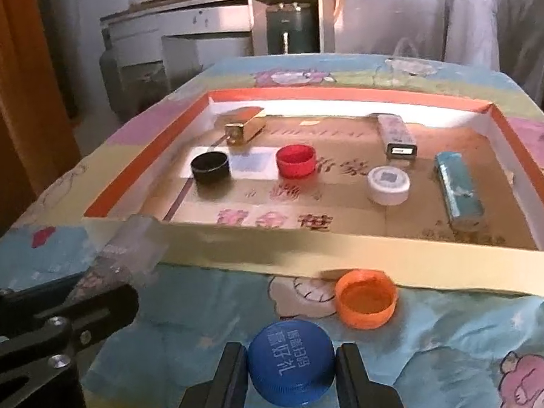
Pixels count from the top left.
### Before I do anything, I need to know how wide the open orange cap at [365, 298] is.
It measures about 3.1 centimetres.

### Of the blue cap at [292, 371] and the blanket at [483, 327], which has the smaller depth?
Looks like the blue cap.

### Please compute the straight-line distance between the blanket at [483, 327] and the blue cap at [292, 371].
roughly 10.8 centimetres

